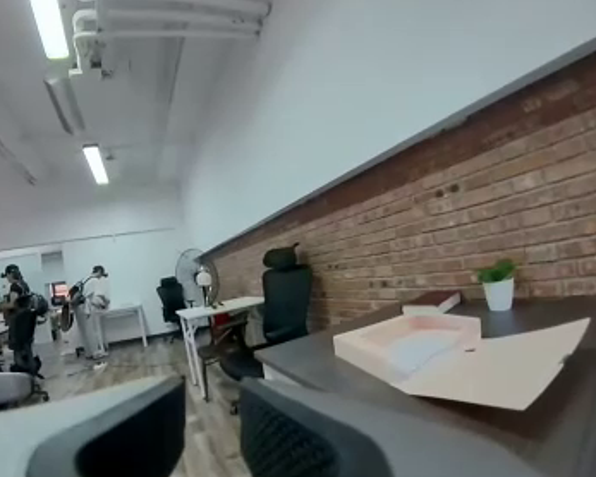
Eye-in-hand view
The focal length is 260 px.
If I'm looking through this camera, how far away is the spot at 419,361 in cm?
Approximately 56.3 cm.

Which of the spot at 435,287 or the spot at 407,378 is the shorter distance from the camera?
The spot at 407,378 is closest.

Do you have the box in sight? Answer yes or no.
yes

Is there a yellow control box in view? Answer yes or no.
no

